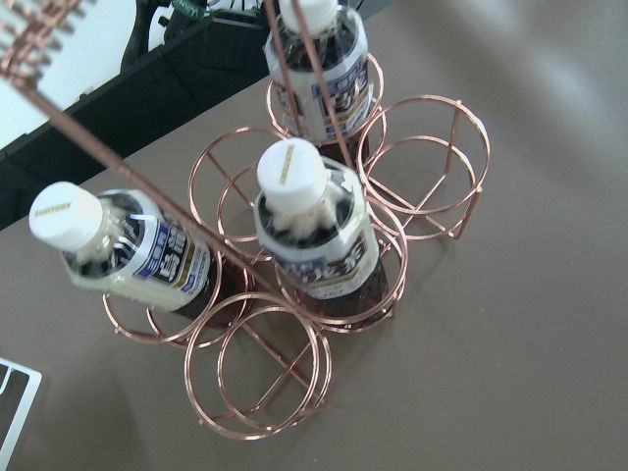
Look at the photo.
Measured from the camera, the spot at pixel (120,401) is 421 mm away.
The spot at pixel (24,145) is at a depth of 686 mm.
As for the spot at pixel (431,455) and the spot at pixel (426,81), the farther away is the spot at pixel (426,81).
